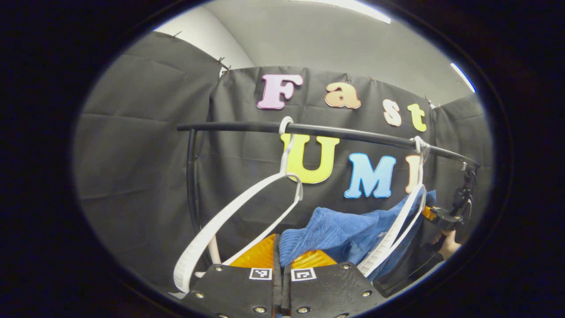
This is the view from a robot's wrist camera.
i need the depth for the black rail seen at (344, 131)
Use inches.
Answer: 7.6
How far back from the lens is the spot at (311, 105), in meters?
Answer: 0.806
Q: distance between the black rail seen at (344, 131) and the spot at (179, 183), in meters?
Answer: 0.839
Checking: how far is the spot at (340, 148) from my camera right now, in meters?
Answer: 0.756
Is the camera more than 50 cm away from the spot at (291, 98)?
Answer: yes
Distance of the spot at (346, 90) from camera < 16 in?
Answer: no
